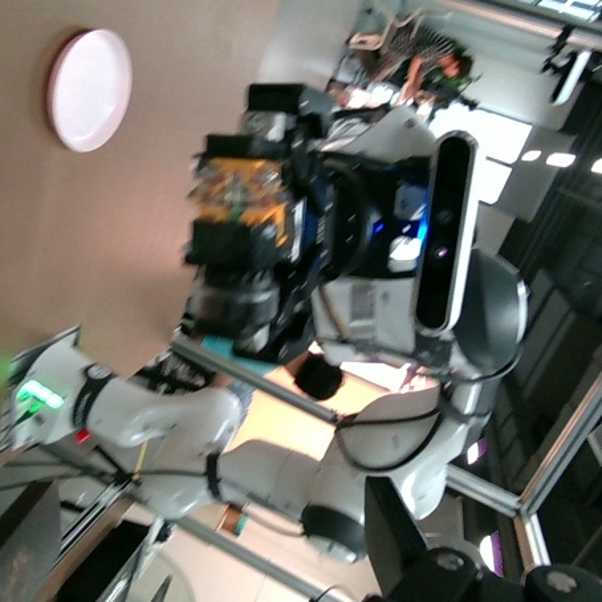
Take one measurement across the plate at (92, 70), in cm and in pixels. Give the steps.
Actual size ≈ 17.7 cm
Edge pixels: (90, 31), (90, 150)
Size in pixels = 150 - 31 = 119 px
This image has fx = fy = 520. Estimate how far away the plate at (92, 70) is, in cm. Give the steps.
Distance from the camera = focal length × actual size / size in pixels = 520 × 17.7 / 119 = 77.3 cm
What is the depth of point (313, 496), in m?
0.645
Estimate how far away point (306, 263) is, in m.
0.256
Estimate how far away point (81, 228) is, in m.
0.917
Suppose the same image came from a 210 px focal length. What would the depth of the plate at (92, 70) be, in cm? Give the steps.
Distance from the camera = focal length × actual size / size in pixels = 210 × 17.7 / 119 = 31.2 cm
